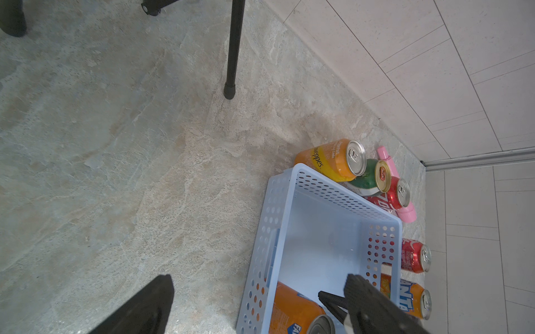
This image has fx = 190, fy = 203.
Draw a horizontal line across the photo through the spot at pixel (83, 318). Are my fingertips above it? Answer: yes
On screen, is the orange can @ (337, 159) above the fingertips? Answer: yes
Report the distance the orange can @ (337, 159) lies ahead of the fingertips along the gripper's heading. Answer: 19.9 cm
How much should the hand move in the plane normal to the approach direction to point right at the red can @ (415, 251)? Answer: right by 32.3 cm; down by 21.8 cm
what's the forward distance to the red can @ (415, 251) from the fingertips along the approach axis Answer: 21.6 cm
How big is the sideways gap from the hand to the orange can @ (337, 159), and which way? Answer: right by 11.7 cm
